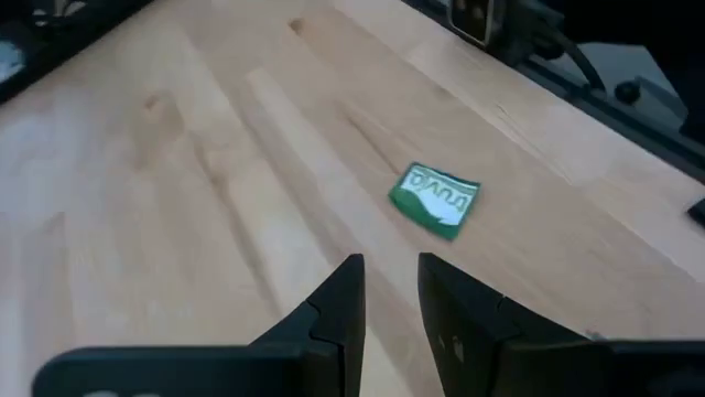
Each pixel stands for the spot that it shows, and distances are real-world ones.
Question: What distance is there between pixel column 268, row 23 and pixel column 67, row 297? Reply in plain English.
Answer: As the crow flies, pixel column 268, row 23 to pixel column 67, row 297 is 32.0 centimeters.

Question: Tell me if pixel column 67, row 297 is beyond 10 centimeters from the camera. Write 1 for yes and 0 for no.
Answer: 1

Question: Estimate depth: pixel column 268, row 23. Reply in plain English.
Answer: The camera's distance to pixel column 268, row 23 comes out to 38.5 centimeters.

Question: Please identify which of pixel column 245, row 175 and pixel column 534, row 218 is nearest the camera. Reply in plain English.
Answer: Between pixel column 534, row 218 and pixel column 245, row 175, the nearer to the camera turns out to be pixel column 534, row 218.

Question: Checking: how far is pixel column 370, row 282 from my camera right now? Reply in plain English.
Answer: Seen from the camera, pixel column 370, row 282 lies at a depth of 21.4 centimeters.

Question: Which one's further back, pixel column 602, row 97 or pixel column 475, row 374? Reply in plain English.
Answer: Between pixel column 602, row 97 and pixel column 475, row 374, the object deeper in the scene is pixel column 602, row 97.

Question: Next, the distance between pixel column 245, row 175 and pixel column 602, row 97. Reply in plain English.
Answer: The real-world distance between pixel column 245, row 175 and pixel column 602, row 97 is approximately 25.9 centimeters.

